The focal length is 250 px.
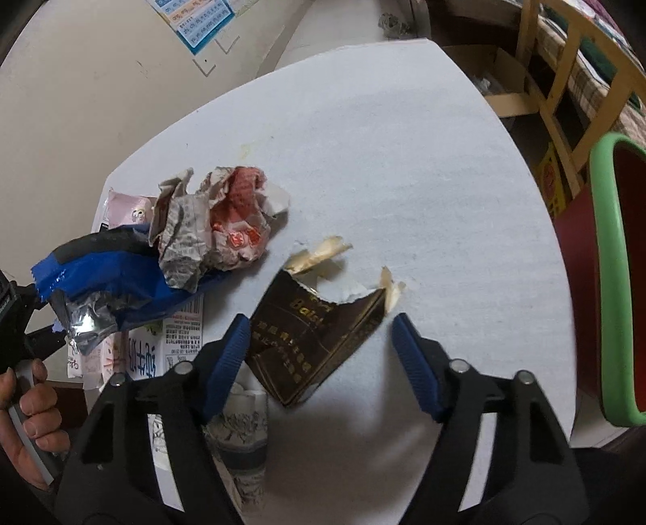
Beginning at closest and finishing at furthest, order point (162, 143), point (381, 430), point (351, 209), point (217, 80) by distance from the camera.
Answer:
point (381, 430) → point (351, 209) → point (162, 143) → point (217, 80)

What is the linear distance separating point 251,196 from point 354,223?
0.198 ft

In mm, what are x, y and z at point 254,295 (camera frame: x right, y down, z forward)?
(-42, 26, 151)

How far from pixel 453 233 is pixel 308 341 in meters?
0.10

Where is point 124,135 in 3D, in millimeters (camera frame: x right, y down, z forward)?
(-491, -296, 421)

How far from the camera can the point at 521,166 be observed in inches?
4.69

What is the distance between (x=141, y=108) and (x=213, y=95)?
1.047 ft

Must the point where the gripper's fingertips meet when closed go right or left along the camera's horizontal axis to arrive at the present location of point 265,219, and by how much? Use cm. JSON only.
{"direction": "left", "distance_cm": 3.3}

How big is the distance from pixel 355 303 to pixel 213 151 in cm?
19.4

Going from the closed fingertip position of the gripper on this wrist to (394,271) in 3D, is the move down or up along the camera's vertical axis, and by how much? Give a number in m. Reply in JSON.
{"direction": "up", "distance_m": 0.027}

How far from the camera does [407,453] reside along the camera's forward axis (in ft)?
0.32

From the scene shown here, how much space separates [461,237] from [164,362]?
186 millimetres

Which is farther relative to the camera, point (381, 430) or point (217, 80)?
point (217, 80)

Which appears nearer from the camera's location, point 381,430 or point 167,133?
point 381,430

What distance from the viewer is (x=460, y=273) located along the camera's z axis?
0.12 metres

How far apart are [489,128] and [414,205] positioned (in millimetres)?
92

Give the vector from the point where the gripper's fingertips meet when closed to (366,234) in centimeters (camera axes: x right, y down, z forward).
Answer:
(2.5, -4.8, 1.1)

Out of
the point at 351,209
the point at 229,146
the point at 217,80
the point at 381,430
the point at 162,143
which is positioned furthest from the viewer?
the point at 217,80

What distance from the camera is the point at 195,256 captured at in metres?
0.10

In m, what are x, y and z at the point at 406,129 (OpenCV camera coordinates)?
(0.060, -0.087, 0.152)

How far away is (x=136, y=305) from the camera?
0.306ft

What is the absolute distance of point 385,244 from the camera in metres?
0.14

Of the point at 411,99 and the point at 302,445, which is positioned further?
the point at 411,99

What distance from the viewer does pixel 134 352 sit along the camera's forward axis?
0.12 meters

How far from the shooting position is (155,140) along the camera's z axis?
10.55 inches

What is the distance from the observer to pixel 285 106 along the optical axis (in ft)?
0.64

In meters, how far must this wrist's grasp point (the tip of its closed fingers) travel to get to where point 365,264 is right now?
0.04
